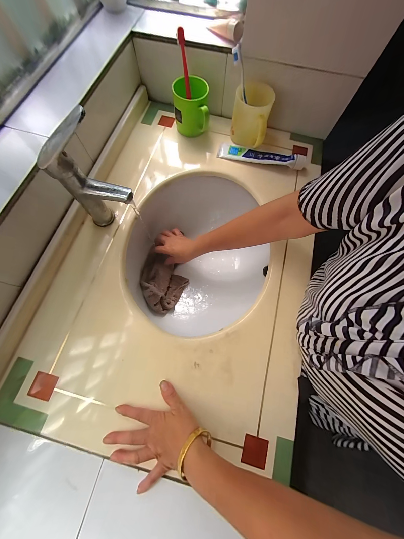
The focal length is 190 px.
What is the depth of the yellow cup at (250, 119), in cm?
47.1
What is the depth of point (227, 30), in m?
0.40
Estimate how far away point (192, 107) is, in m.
0.44
